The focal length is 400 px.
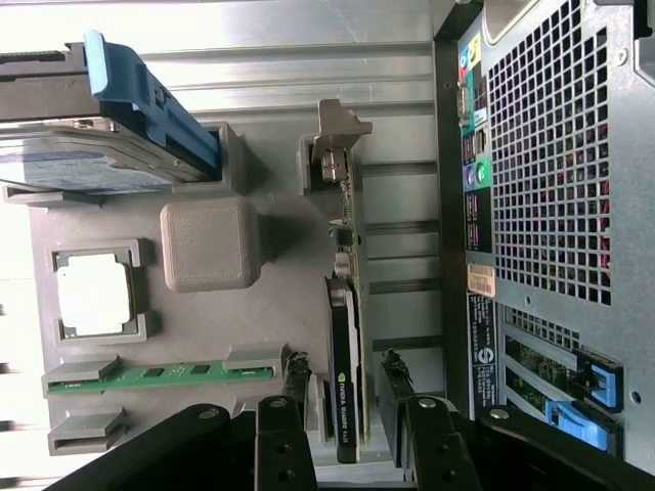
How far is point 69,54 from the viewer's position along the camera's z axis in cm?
11.3

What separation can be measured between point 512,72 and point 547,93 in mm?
31

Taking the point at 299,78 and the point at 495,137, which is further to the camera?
the point at 299,78

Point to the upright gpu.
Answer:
[346,317]

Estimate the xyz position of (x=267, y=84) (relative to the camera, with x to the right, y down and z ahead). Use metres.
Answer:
(-0.039, -0.110, 0.266)

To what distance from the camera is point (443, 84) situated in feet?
0.82

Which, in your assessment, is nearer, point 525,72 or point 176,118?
point 176,118

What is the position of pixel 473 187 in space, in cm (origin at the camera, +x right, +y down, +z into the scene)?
(8.7, -3.7, 23.8)

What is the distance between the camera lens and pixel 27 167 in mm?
162

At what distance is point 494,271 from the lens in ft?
0.72

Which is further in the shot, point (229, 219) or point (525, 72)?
point (525, 72)

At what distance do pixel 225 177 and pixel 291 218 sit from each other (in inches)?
2.24

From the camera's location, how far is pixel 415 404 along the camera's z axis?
10.5 cm

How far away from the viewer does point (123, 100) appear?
111 mm

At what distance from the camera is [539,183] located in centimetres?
17.2

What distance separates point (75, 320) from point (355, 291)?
0.18m

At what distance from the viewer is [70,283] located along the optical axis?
245mm

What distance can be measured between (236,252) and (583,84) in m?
0.13
